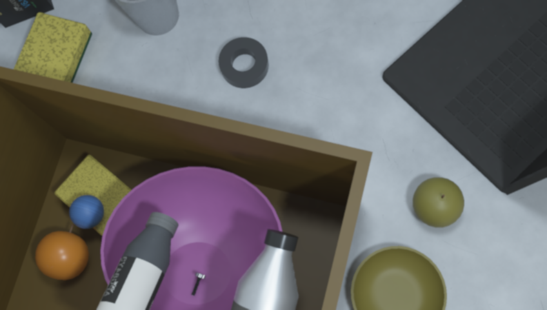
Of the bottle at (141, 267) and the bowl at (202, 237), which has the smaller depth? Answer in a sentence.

Between the bowl at (202, 237) and the bottle at (141, 267), the nearer to the camera turns out to be the bottle.

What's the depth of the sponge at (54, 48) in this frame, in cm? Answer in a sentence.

The distance from the camera to the sponge at (54, 48) is 89 centimeters.

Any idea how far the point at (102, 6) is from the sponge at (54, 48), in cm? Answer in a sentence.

A string stretched from the point at (102, 6) to the sponge at (54, 48) would measure 9 centimeters.

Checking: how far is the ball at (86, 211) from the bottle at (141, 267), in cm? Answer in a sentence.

The estimated distance from the bottle at (141, 267) to the ball at (86, 211) is 18 centimeters.

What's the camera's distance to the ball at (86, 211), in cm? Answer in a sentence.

The camera sees the ball at (86, 211) at a depth of 78 centimeters.

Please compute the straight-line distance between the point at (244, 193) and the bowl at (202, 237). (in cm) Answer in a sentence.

A straight line from the point at (244, 193) to the bowl at (202, 237) would be 8 centimeters long.

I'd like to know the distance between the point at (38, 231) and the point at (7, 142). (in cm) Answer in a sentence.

Measured in 3D, the distance from the point at (38, 231) to the point at (7, 142) is 16 centimeters.

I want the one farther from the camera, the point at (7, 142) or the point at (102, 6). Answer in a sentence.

Between the point at (7, 142) and the point at (102, 6), the greater distance from the camera belongs to the point at (102, 6).

